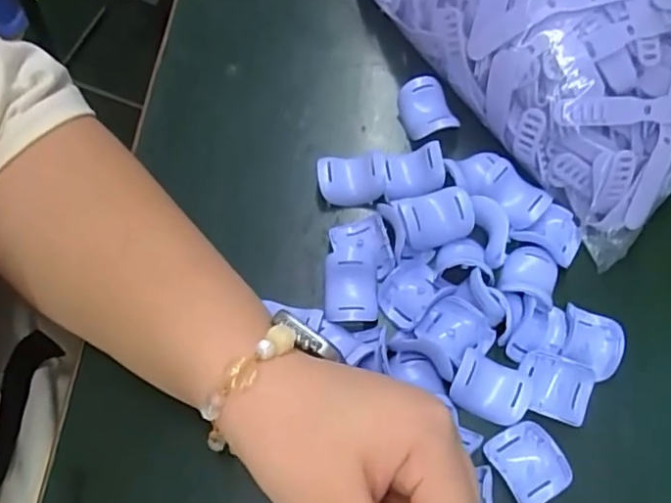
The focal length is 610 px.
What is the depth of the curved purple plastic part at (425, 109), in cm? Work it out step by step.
Endpoints: (410, 79), (434, 134)
Real size ≈ 3.7 cm
Size in the image = sqrt((434 - 410)^2 + (134 - 79)^2) = 60 px
Depth = focal length * real size / size in the image = 610 * 3.7 / 60 = 37.6 cm
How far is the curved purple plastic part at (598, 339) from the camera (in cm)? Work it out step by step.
Endpoints: (596, 314), (596, 382)
Real size ≈ 3.6 cm
Size in the image = 382 - 314 = 68 px
Depth = focal length * real size / size in the image = 610 * 3.6 / 68 = 32.3 cm
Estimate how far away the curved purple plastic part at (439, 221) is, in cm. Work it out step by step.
Endpoints: (397, 237), (475, 216)
Real size ≈ 4.4 cm
Size in the image = sqrt((475 - 397)^2 + (237 - 216)^2) = 81 px
Depth = focal length * real size / size in the image = 610 * 4.4 / 81 = 33.1 cm
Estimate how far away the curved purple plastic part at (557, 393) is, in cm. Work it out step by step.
Endpoints: (518, 367), (592, 392)
Real size ≈ 4.0 cm
Size in the image = sqrt((592 - 518)^2 + (392 - 367)^2) = 78 px
Depth = focal length * real size / size in the image = 610 * 4.0 / 78 = 31.3 cm
